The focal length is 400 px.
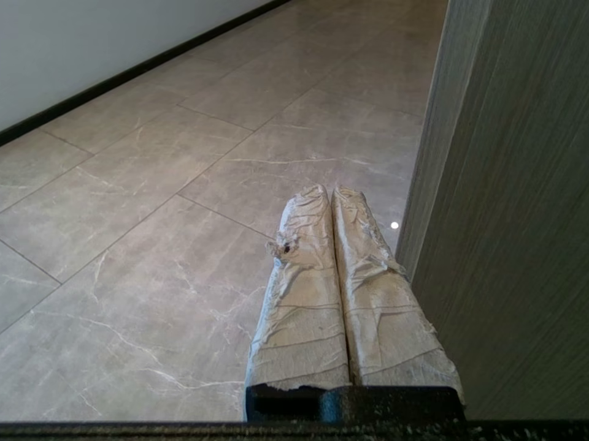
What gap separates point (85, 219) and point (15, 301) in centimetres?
29.2

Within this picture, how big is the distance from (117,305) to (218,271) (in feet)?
0.824

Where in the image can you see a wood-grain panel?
(545, 214)

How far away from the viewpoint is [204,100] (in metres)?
1.661

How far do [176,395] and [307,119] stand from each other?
1084mm

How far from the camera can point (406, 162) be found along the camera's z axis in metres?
1.323

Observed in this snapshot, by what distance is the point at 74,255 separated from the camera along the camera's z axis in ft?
3.474

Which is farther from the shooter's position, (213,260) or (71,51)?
(71,51)

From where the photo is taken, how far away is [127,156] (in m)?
1.378

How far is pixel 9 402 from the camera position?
782mm

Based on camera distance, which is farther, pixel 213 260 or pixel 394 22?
pixel 394 22

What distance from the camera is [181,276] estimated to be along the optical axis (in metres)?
0.999

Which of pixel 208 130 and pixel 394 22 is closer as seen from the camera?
pixel 208 130

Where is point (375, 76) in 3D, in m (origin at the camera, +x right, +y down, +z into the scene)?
(0.359, -0.649, 1.784)

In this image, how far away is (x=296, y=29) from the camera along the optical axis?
222.7 centimetres

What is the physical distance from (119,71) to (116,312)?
1286 mm

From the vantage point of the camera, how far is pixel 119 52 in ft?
5.700

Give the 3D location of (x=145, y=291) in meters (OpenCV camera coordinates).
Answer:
(-0.371, 0.175, 0.970)
